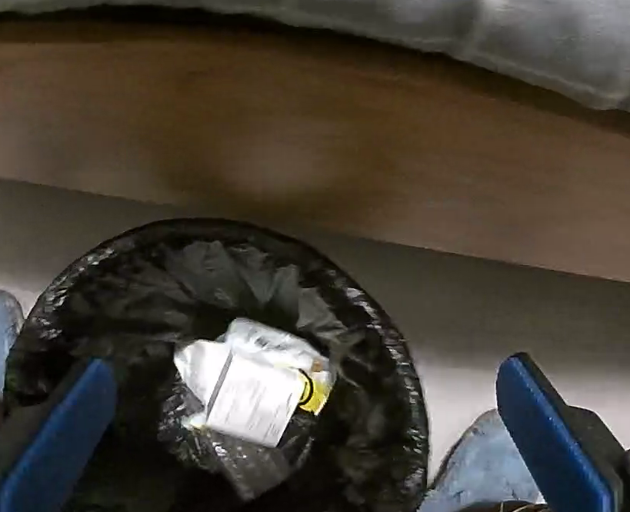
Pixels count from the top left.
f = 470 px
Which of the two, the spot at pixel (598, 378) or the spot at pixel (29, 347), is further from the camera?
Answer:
spot at pixel (598, 378)
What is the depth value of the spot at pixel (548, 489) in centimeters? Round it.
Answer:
8
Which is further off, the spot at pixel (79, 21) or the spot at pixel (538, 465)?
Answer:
spot at pixel (79, 21)
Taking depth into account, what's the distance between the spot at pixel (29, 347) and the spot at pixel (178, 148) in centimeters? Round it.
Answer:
18
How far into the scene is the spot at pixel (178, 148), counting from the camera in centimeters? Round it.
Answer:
23
